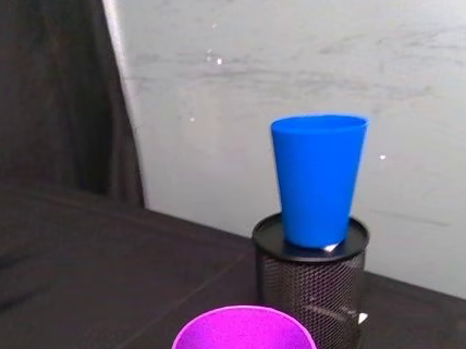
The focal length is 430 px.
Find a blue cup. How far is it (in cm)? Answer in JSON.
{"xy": [317, 149], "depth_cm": 26.0}
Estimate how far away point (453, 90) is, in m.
0.560
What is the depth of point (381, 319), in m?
0.375
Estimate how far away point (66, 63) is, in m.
0.890
